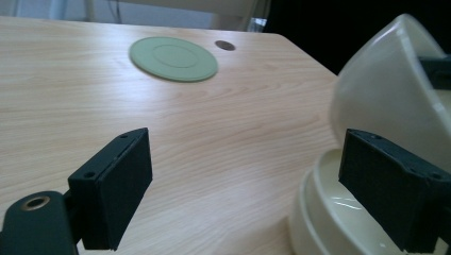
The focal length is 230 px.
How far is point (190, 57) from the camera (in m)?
0.436
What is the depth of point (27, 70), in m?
0.301
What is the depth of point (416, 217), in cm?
6.2
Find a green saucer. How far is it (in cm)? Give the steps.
Pixel: (168, 56)
Endpoints: (129, 50), (217, 68)
Size in the image = sqrt((217 - 129)**2 + (68 - 50)**2) = 90 px
Actual size ~ 15.6 cm
Depth = focal length * actual size / size in the image = 230 * 15.6 / 90 = 39.9 cm
